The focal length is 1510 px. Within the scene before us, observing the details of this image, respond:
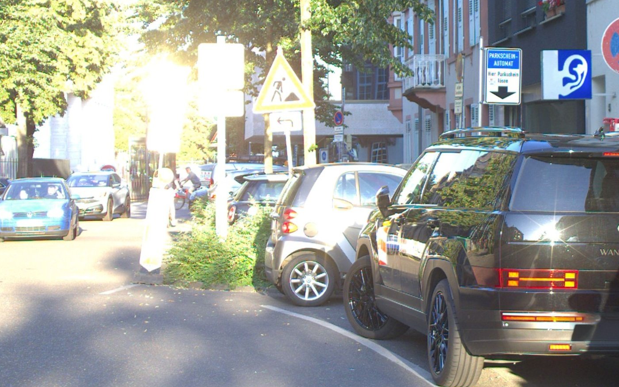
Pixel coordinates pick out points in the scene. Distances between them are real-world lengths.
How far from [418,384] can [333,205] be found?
594 centimetres

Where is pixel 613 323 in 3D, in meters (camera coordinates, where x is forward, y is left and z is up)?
(9.22, -1.85, -0.79)

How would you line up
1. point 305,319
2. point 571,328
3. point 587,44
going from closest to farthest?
point 571,328 → point 305,319 → point 587,44

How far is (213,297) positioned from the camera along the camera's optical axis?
688 inches

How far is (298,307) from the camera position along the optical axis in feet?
53.4

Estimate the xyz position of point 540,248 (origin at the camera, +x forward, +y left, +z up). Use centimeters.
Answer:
(892, -136, -32)

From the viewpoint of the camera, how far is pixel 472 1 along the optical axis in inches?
1570

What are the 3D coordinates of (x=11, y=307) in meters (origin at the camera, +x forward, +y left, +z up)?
(15.91, 3.13, -1.19)

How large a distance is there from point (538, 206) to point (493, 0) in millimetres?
28460

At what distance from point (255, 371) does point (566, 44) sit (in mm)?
18513

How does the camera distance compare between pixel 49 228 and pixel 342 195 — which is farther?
pixel 49 228

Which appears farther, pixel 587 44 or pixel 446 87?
pixel 446 87

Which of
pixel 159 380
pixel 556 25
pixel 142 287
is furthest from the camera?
pixel 556 25

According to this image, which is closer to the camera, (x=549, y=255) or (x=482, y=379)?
(x=549, y=255)

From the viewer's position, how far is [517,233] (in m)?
9.33

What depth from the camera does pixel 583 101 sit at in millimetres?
24608

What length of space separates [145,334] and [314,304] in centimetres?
325

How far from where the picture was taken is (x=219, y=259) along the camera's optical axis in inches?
776

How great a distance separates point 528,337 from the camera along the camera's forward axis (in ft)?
30.4

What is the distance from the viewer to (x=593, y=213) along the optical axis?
9334 mm

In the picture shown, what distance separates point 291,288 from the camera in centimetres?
1745

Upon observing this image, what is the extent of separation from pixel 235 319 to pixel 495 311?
5.63m

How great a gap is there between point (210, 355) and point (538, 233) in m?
3.60
